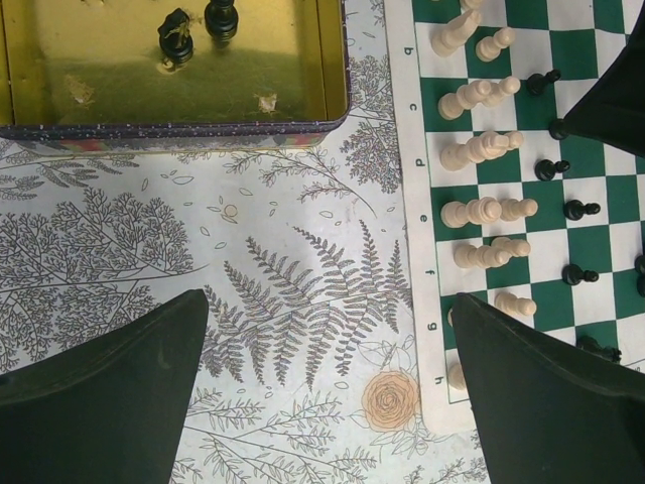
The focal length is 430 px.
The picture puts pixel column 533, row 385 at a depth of 87 millimetres.
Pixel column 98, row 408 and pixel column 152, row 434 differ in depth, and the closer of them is pixel column 98, row 408.
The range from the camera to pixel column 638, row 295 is 332 millimetres.
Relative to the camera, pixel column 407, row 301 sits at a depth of 285 millimetres.
